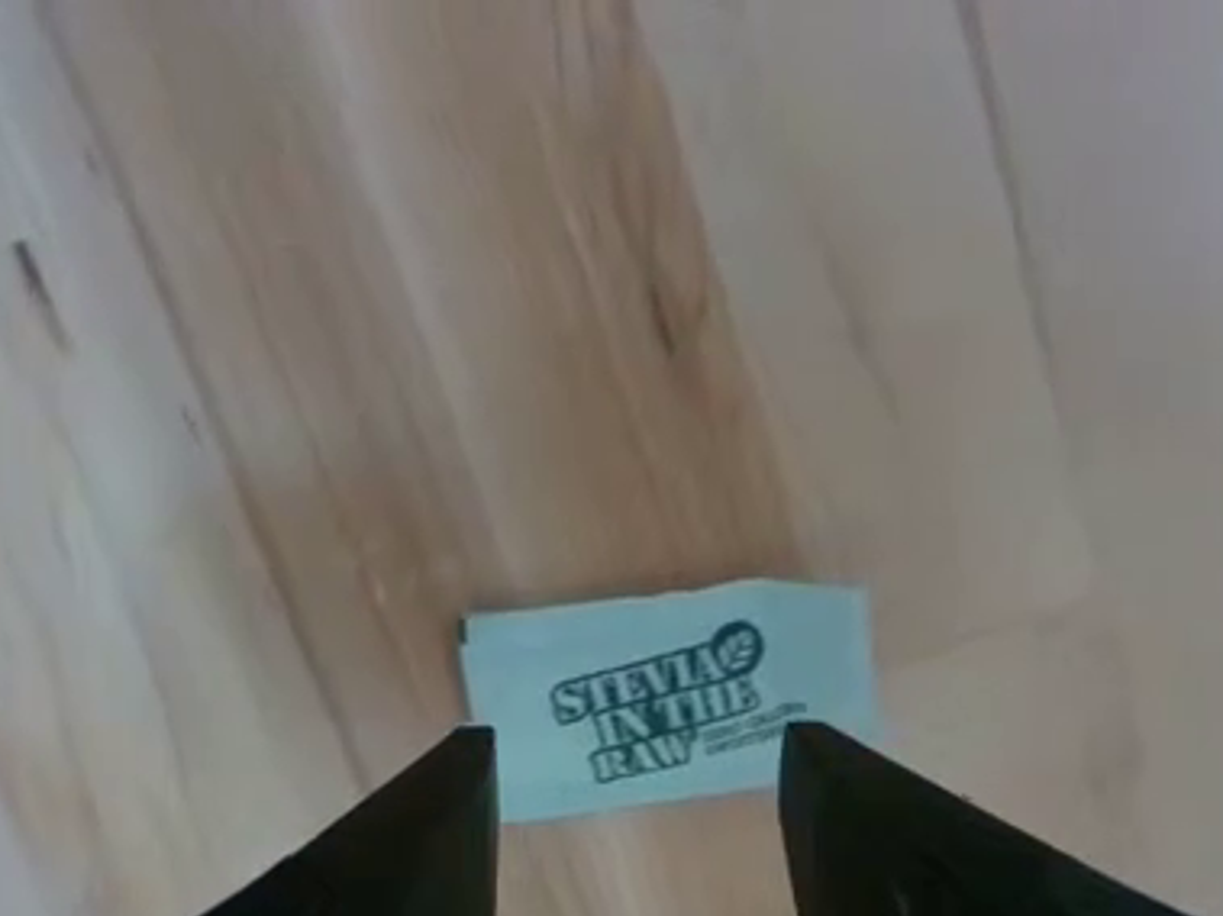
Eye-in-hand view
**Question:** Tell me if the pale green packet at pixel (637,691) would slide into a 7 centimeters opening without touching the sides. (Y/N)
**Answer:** Y

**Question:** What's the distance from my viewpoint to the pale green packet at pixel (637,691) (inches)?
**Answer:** around 6 inches

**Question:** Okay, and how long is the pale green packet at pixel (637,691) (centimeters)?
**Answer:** around 6 centimeters

